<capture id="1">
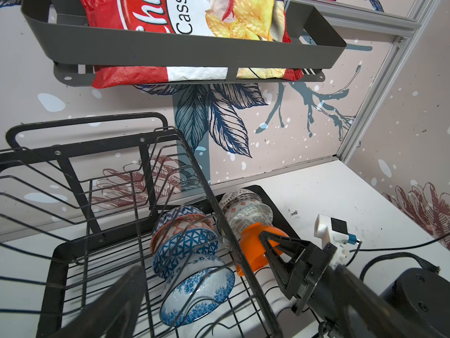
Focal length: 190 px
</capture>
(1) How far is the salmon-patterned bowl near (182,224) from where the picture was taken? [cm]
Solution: About 32.6 centimeters.
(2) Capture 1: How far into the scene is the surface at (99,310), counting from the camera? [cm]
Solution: About 7.1 centimeters.
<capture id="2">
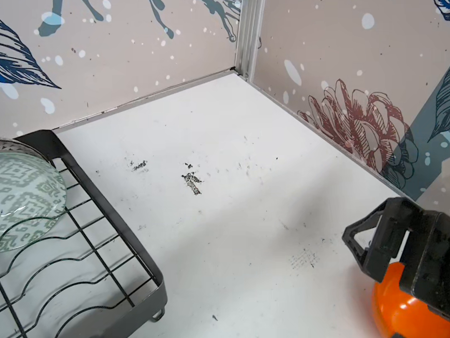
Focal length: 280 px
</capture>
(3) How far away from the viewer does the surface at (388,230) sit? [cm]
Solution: About 21.8 centimeters.
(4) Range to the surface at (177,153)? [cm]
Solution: About 50.8 centimeters.
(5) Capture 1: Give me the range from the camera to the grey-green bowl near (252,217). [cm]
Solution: About 37.9 centimeters.
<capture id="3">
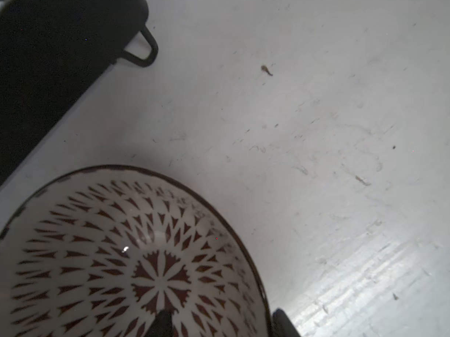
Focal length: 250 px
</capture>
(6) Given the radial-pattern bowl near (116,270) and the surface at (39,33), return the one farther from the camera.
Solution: The radial-pattern bowl near (116,270).
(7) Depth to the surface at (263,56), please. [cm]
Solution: About 14.5 centimeters.
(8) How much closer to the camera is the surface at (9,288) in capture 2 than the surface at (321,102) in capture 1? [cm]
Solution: 24.2 centimeters.
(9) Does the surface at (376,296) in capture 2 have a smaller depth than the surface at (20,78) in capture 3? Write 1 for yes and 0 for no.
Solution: 0
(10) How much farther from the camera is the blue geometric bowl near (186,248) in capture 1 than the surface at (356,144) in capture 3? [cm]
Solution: 17.1 centimeters.
